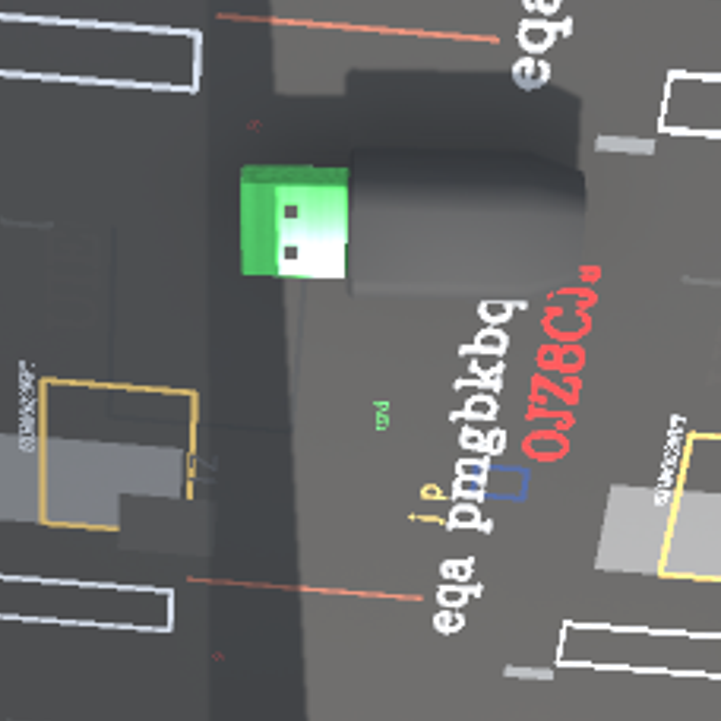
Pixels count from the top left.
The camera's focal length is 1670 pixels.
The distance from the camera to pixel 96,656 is 23 centimetres.
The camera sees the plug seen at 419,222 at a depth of 18 centimetres.
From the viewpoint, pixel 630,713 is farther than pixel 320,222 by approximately 5 centimetres.
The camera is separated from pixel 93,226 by 19 centimetres.
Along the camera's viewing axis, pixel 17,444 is 21 centimetres out.
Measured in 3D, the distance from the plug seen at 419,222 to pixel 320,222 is 1 centimetre.
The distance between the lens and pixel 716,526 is 22 centimetres.
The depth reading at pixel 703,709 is 24 centimetres.
